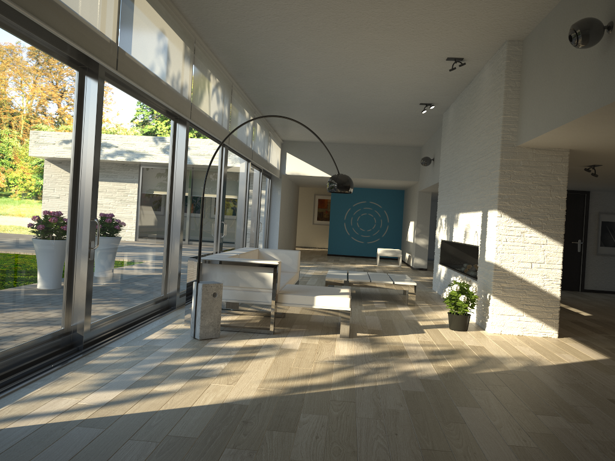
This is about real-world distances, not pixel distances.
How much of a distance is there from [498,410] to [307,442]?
129 cm

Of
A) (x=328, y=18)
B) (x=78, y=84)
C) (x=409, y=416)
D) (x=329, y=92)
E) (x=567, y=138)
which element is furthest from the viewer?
(x=329, y=92)

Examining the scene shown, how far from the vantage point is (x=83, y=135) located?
3972mm

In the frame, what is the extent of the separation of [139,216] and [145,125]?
33.7 inches

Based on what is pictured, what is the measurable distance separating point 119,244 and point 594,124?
4.04 meters

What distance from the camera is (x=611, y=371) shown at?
4251 millimetres

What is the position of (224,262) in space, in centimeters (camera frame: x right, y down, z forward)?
(-76, 36, 488)

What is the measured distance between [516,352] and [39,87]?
4311 mm

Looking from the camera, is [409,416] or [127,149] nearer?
[409,416]

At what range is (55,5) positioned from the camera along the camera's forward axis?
3152 millimetres

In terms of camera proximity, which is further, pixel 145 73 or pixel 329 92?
pixel 329 92

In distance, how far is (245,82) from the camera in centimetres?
789

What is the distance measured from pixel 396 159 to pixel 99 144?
10.0 metres

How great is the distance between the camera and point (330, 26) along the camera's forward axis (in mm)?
5423

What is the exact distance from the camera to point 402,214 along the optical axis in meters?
16.6

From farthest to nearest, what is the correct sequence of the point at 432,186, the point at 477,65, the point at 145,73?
the point at 432,186 → the point at 477,65 → the point at 145,73

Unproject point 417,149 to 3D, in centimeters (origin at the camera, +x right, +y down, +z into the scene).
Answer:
(273, -185, 1321)

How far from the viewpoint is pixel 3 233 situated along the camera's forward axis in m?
3.19

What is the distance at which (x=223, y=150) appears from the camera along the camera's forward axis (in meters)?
7.65

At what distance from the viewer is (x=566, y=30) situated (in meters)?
4.36

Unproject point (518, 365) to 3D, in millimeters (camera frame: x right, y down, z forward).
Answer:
(1678, 1134, 4245)

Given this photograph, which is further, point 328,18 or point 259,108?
point 259,108

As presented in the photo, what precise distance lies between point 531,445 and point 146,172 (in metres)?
3.96
